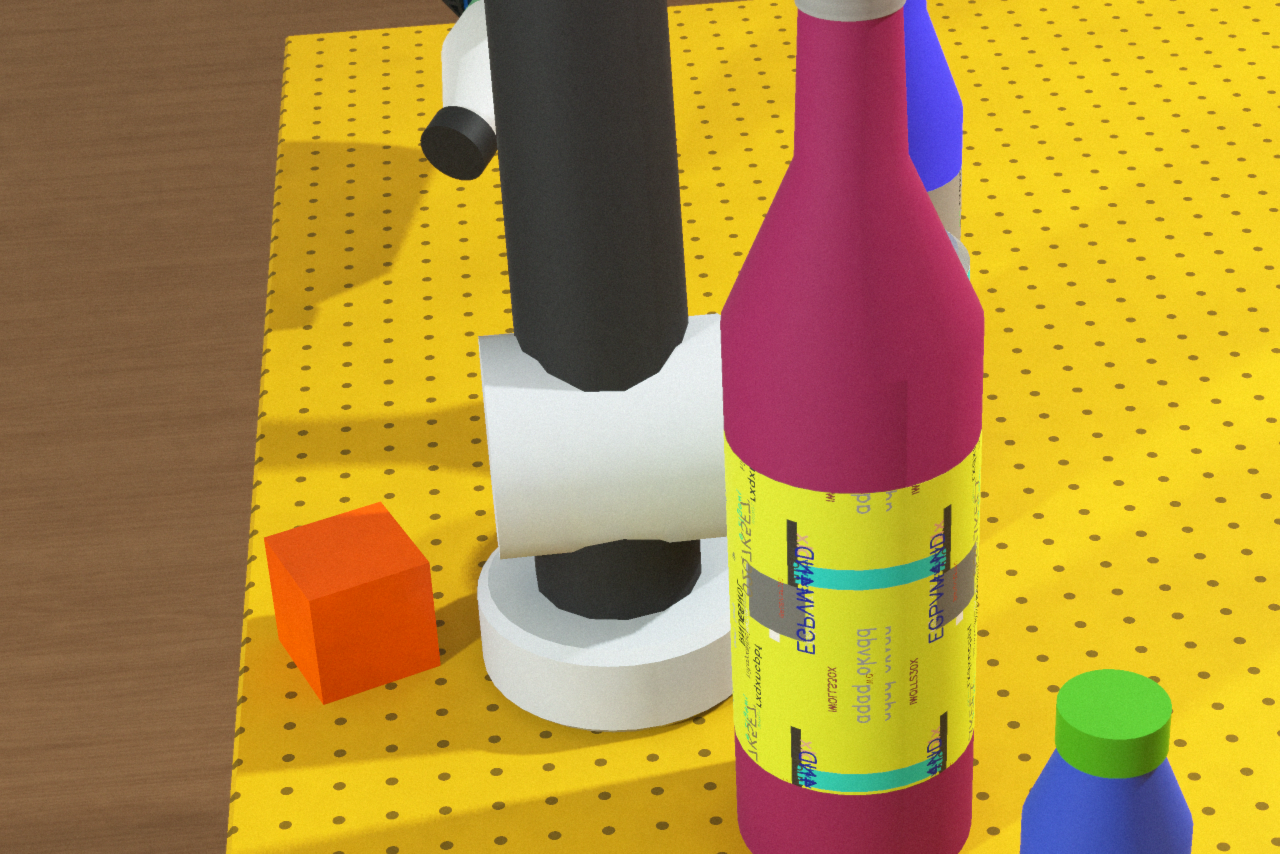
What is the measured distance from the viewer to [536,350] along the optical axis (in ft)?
2.817

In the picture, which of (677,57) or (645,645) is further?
(677,57)

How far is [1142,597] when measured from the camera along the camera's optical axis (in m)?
0.949

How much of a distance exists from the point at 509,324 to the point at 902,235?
0.438 m

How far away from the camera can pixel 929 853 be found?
823 millimetres

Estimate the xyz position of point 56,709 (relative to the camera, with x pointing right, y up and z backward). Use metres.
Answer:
(-0.538, -0.261, -2.424)

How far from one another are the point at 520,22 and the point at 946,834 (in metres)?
0.287

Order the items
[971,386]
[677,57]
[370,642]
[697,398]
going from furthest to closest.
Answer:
[677,57], [370,642], [697,398], [971,386]

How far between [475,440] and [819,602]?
0.322 m

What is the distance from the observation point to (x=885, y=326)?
2.373ft

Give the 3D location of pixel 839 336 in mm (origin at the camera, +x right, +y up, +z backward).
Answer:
(55, 25, -723)

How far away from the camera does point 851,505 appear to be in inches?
29.38

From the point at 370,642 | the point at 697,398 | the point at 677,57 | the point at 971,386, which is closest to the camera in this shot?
the point at 971,386

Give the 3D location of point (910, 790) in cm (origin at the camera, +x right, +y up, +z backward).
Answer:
(8.3, -11.1, -80.5)

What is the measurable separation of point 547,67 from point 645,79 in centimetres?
3.2

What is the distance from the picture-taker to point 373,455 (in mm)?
1056

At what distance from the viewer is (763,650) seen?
2.589 ft

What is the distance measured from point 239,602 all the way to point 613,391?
1.754m

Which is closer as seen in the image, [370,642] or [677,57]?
[370,642]

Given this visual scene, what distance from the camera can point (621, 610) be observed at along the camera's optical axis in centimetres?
89.1

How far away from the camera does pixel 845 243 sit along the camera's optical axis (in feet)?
2.360

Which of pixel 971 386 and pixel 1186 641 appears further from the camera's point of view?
pixel 1186 641

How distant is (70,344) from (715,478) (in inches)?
88.76
